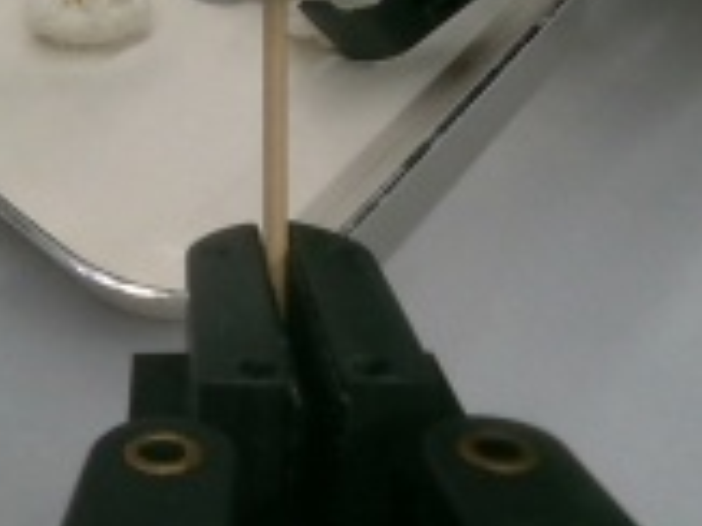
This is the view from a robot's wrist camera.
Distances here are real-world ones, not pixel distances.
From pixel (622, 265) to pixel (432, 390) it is 4.8in.
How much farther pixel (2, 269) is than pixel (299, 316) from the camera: 2.4in.
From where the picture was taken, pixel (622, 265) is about 7.4in away.
